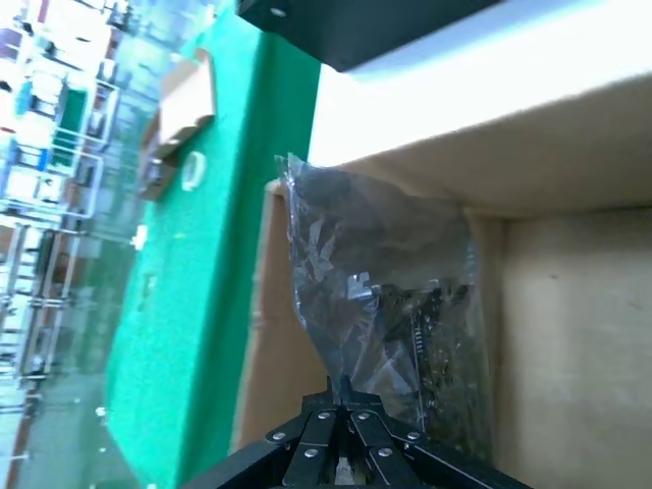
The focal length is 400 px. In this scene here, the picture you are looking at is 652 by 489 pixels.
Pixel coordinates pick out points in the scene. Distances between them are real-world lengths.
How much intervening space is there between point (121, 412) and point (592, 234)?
1.120 m

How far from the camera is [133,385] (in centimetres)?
99.7

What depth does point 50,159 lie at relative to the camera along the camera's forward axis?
17.884 ft

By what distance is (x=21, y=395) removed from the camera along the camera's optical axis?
5421 mm

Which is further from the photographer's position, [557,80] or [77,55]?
[77,55]

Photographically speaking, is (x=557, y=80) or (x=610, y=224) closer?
(x=610, y=224)

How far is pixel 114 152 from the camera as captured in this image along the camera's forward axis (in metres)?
5.539

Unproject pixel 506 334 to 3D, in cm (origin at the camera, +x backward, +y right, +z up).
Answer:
(-32.3, 14.9, -7.5)

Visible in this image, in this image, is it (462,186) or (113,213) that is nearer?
(462,186)

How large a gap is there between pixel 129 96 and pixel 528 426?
6.217 m

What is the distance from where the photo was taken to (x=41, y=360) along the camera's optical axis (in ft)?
18.139

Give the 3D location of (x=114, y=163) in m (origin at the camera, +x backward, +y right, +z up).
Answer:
(-5.430, -2.855, 1.083)

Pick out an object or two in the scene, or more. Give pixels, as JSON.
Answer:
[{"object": "packaging", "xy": [356, 246]}, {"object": "graphics card", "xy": [425, 319]}]

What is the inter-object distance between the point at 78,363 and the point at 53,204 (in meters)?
2.342

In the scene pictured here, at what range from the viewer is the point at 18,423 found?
5412 millimetres

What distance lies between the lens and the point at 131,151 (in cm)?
486.4

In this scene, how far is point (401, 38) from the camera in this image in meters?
0.463

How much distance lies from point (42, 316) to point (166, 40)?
4.068 metres
